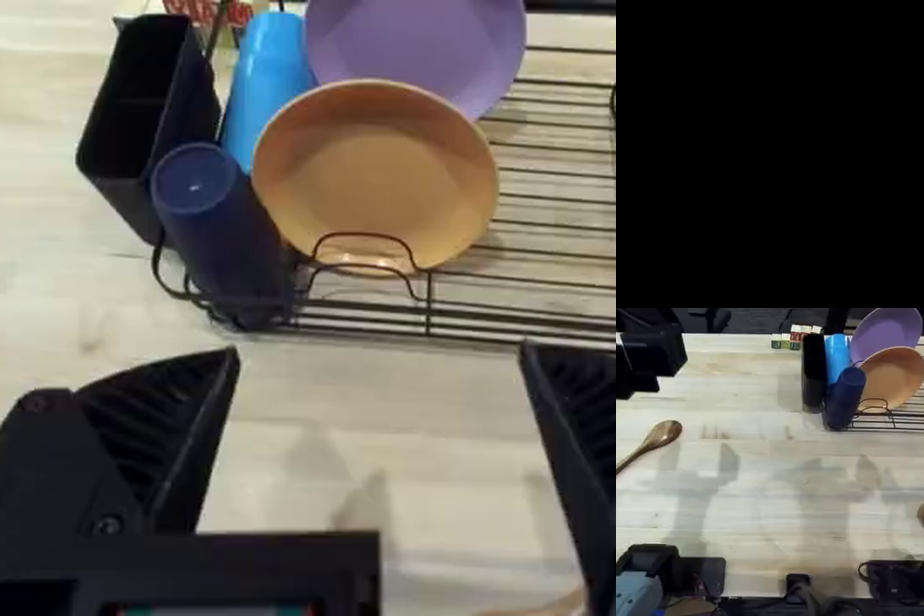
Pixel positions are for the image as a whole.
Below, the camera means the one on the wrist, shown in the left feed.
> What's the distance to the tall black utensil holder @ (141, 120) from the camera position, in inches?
18
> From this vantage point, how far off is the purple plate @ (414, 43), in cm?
52
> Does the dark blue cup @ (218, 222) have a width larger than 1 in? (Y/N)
Y
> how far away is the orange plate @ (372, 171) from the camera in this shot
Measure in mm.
453
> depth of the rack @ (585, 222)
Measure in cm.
54
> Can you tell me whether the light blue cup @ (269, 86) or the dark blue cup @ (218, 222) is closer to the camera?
dark blue cup
